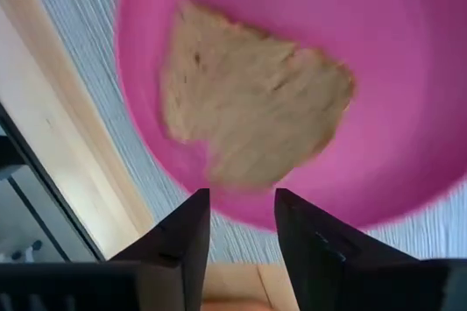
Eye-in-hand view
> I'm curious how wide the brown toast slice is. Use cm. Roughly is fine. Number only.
11
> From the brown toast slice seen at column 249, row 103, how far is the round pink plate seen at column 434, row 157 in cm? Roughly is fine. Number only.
10
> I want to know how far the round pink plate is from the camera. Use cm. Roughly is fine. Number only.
15
